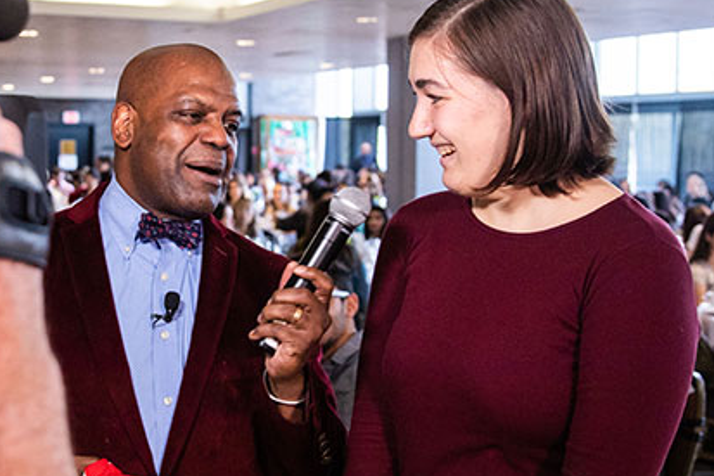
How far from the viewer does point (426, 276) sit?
65.9 inches

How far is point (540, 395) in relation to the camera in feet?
5.04

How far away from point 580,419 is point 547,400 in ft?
0.19

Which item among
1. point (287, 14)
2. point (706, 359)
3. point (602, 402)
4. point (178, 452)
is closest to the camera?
point (602, 402)

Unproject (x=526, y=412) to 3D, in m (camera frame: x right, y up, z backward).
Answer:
(0.22, -0.24, -1.54)

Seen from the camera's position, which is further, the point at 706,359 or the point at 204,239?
the point at 706,359

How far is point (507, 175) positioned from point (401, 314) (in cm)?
27

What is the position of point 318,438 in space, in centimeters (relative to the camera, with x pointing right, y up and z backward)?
(-6, -33, -180)

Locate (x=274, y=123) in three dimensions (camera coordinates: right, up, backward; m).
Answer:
(-1.72, 2.34, -22.54)

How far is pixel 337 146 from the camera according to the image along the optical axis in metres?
25.4

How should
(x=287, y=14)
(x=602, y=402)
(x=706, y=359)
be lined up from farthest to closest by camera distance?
(x=287, y=14) → (x=706, y=359) → (x=602, y=402)

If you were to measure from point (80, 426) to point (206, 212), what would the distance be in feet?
1.44

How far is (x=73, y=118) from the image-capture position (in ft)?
84.6

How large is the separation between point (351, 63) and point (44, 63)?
423cm

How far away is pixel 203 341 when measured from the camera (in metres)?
1.80

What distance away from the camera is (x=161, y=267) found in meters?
1.90

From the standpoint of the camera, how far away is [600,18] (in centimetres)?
1064

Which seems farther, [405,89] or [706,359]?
[405,89]

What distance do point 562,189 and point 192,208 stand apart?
652 millimetres

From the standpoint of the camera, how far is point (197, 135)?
1.92m

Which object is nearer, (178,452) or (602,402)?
(602,402)

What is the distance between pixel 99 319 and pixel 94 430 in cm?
18

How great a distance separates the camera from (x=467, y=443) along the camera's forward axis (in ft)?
5.24
